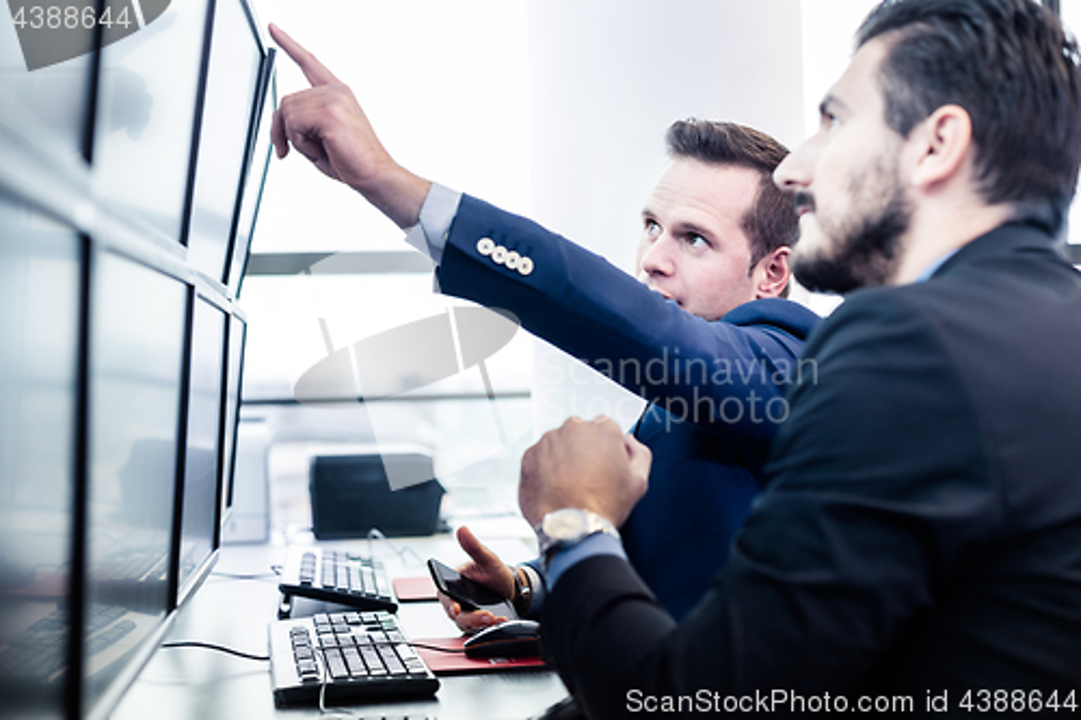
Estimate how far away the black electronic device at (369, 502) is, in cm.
230.7
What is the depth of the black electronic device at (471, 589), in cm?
136.4
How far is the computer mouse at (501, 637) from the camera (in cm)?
118.2
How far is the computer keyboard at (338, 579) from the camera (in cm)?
155.9
